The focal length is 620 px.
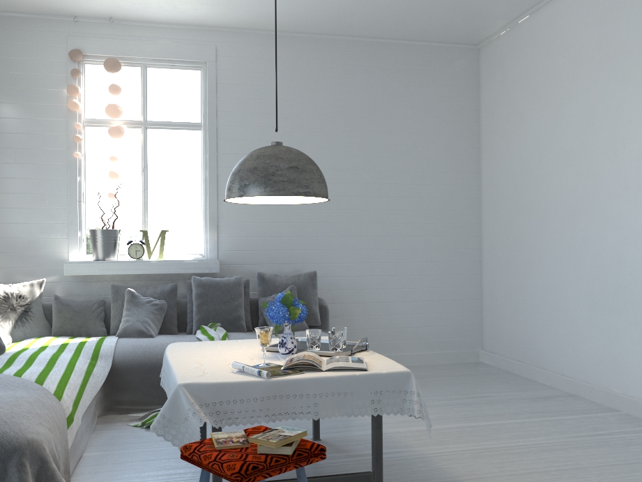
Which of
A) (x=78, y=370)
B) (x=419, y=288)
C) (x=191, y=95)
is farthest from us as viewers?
(x=419, y=288)

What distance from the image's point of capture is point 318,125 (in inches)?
268

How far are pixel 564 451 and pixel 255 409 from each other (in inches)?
90.2

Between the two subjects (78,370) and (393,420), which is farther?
(393,420)

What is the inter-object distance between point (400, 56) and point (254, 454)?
571cm

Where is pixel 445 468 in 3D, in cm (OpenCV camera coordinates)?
(74, 135, 368)

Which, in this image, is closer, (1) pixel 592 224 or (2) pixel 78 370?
(2) pixel 78 370

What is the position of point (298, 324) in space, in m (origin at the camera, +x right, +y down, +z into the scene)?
(-0.21, 0.79, 5.84)

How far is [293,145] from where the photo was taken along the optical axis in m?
6.75

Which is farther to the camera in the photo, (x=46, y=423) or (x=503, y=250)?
(x=503, y=250)

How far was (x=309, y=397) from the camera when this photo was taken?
284cm

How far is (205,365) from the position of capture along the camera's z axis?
3228 millimetres

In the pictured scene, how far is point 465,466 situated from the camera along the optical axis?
12.2 feet

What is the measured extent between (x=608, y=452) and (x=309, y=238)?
145 inches

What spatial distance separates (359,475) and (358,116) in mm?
4710

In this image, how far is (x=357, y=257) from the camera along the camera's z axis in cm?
690

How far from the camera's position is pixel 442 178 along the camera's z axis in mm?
7150

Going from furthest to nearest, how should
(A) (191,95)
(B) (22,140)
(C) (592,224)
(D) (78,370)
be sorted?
(A) (191,95) > (B) (22,140) > (C) (592,224) > (D) (78,370)

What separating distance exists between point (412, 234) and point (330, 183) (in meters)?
1.12

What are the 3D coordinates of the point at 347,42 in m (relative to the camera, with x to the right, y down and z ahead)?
(0.29, -2.21, 6.91)

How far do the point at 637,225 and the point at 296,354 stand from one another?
310cm

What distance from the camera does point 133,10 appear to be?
6073 millimetres

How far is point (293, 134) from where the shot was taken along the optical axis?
22.1 feet
